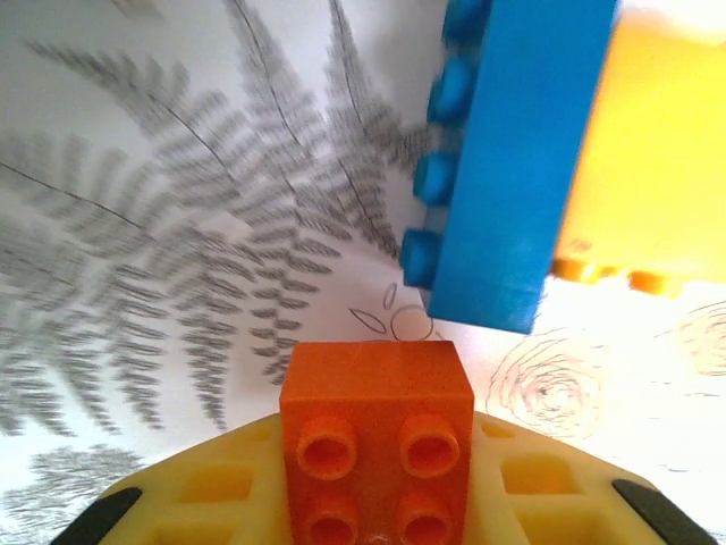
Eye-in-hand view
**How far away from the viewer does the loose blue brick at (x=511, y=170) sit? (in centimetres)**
7.2 cm

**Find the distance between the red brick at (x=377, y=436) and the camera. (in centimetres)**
7.3 cm

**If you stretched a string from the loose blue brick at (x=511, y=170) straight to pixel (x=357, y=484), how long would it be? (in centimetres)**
5.9 cm

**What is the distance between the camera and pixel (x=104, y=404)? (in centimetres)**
11.9 cm

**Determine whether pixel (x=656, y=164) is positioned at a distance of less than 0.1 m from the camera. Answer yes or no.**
yes

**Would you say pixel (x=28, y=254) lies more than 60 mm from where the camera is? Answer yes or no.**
yes

